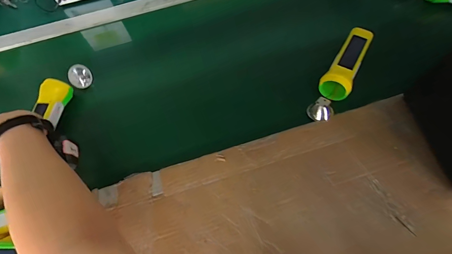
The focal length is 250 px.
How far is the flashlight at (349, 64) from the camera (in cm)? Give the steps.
Opposite edges: (364, 28), (328, 99)
Physical span ≈ 14.5 cm
Span in the image = √((364 − 328)² + (99 − 28)²) = 80 px
Distance = focal length × physical span / span in the image = 250 × 14.5 / 80 = 45.3 cm
